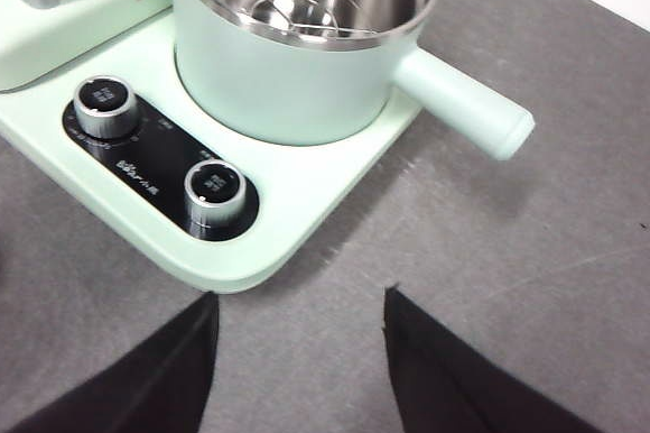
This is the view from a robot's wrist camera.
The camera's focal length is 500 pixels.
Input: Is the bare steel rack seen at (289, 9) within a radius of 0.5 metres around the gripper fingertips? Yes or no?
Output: Yes
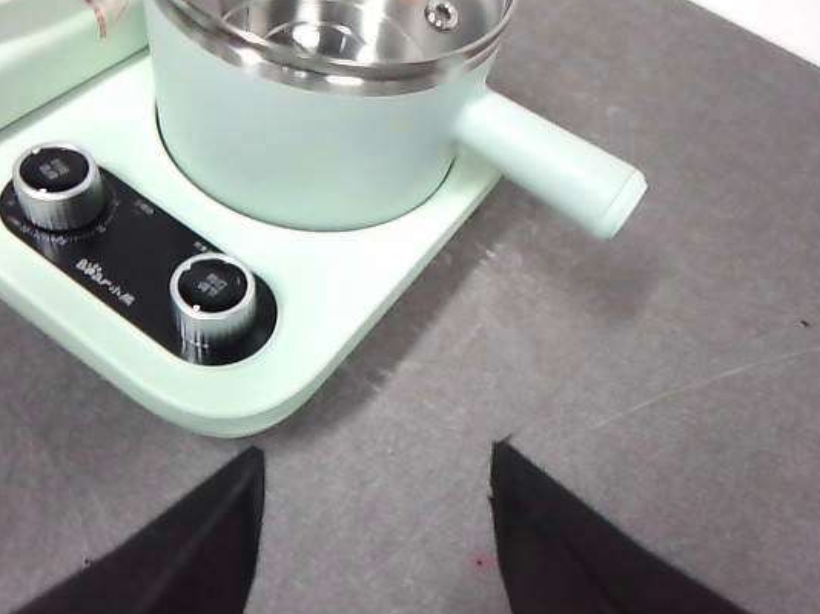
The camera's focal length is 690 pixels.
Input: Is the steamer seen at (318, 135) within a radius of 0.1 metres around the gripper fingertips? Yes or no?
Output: No
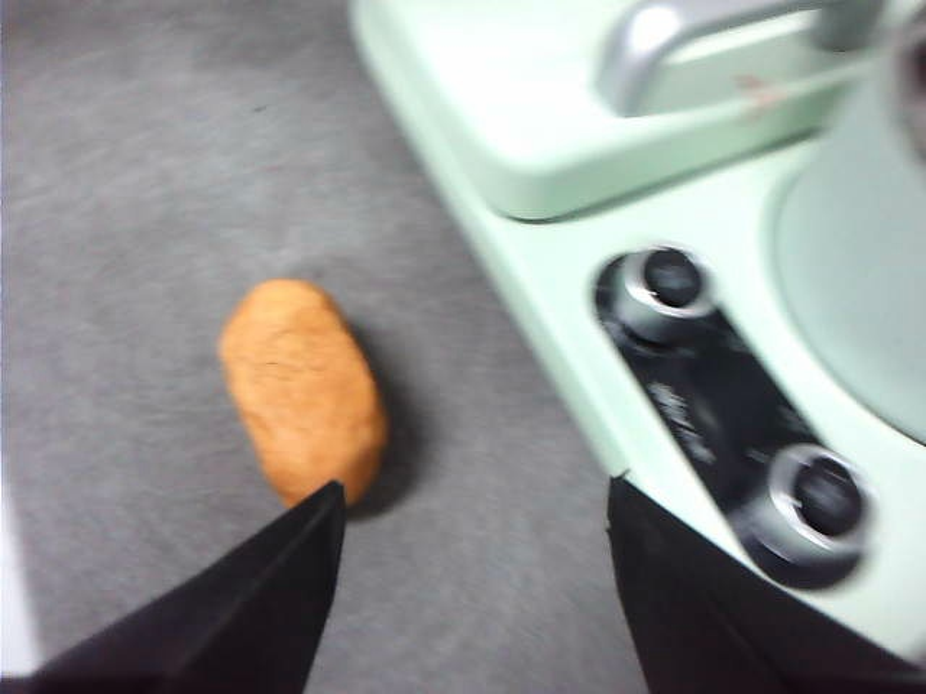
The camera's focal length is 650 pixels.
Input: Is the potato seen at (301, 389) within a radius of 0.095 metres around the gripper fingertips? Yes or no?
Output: No
